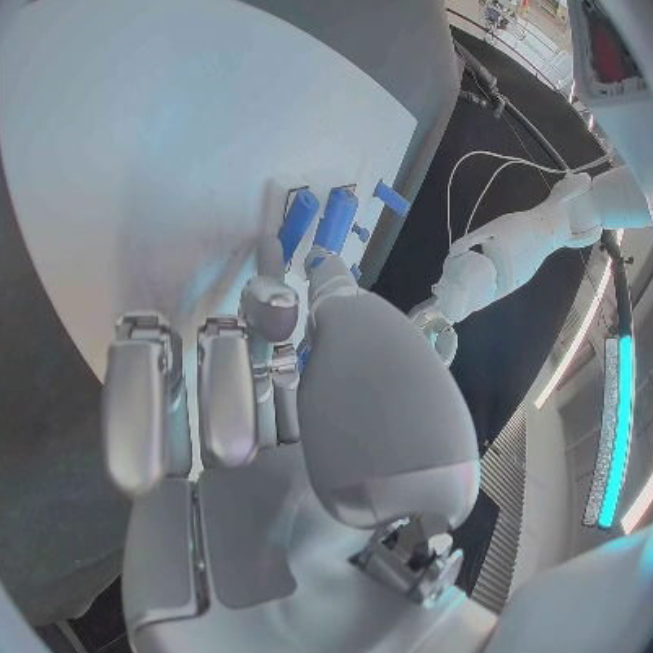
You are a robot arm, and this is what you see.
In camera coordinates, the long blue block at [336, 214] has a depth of 0.144 meters.
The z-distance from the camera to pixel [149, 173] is 0.053 meters.
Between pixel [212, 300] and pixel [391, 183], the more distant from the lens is pixel [391, 183].
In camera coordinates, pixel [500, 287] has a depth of 0.329 meters.
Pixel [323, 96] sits 0.100 meters from the camera.
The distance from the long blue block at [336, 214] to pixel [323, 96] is 0.063 meters.
